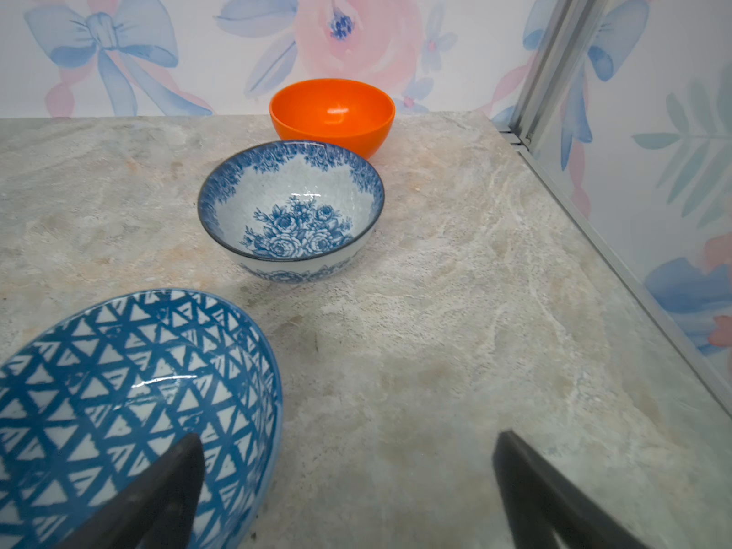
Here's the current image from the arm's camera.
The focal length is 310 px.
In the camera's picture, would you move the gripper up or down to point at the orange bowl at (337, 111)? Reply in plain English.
Head up to aim at the orange bowl.
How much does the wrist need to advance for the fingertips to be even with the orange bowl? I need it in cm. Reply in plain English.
Something like 28.6 centimetres.
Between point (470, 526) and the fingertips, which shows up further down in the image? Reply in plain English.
Point (470, 526) is further down in the image.
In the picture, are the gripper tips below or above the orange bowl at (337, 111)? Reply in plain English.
The gripper tips appear below the orange bowl at (337, 111) in the picture.
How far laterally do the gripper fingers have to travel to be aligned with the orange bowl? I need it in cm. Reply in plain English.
For the orange bowl: 0.8 centimetres to the left.
